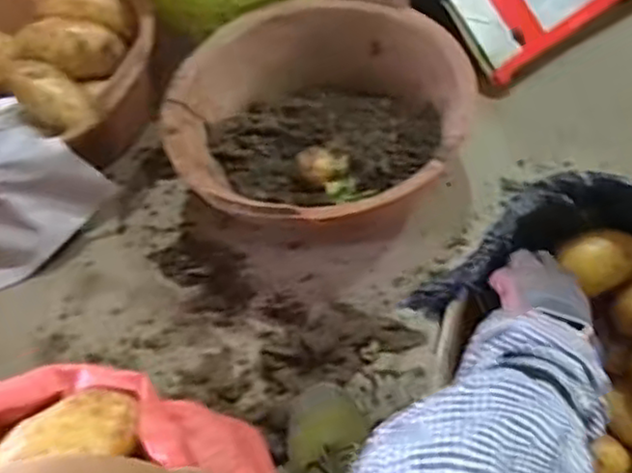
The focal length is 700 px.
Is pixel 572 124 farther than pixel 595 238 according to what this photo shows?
Yes

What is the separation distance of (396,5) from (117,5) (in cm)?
43.2

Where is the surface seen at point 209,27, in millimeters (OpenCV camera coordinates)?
(-141, -291, 1073)

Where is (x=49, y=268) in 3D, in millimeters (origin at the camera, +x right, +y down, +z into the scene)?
(-348, 49, 1014)

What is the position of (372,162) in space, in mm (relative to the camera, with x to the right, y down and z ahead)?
(78, -94, 925)

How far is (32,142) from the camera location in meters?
0.98

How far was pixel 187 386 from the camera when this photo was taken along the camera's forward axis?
861 mm

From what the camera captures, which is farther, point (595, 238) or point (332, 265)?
point (332, 265)

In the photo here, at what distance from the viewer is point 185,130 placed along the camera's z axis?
95.0 centimetres

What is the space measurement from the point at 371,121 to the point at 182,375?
1.398 feet

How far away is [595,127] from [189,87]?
0.55m

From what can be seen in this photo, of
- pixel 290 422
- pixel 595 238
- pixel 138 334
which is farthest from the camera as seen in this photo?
pixel 138 334

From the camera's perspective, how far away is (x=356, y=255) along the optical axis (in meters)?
0.95

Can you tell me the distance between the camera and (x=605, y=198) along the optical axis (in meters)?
0.62

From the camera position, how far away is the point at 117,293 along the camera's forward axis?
97.1 cm

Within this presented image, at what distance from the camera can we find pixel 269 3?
102.1cm

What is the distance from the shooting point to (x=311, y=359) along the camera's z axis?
0.84m

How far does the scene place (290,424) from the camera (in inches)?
31.09

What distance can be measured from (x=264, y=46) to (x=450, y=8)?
0.32 m

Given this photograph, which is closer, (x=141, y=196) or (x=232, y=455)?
(x=232, y=455)

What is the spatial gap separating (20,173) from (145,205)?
15.2 cm

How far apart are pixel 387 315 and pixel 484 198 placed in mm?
218

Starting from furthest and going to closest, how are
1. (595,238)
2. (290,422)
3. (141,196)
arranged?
(141,196) > (290,422) > (595,238)
